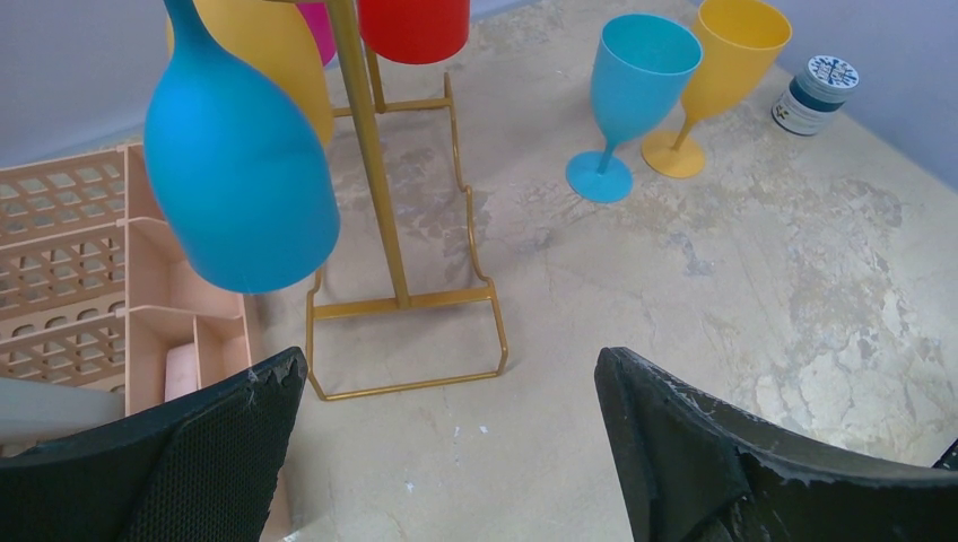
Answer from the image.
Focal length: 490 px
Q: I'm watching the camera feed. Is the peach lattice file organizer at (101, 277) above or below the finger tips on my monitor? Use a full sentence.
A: In the camera image, the peach lattice file organizer at (101, 277) is above the finger tips.
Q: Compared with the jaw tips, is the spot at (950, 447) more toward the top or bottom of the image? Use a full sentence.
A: The spot at (950, 447) is closer to the bottom edge than the jaw tips.
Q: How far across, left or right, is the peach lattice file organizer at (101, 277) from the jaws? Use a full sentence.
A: The left/right gap between the gripper fingers and the peach lattice file organizer measures 31.9 cm to the left.
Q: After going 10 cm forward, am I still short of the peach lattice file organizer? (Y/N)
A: Y.
